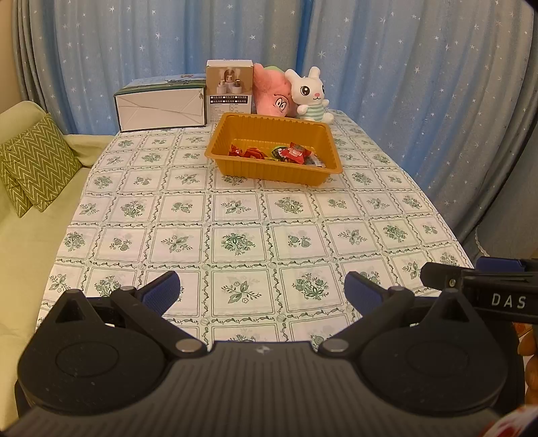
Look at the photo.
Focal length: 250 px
Q1. Depth estimate for the white rabbit plush at column 307, row 90, please. (in inches) No need to be exact. Use a full sentence.
A1. From where the picture was taken, the white rabbit plush at column 307, row 90 is about 26 inches away.

Q2. the orange tray at column 245, row 131 broader than 5.8 inches
True or false?
A2. True

Q3. distance camera the pink plush at column 271, row 88
(in inches) No need to be exact. Use a full sentence.
A3. Seen from the camera, the pink plush at column 271, row 88 lies at a depth of 26 inches.

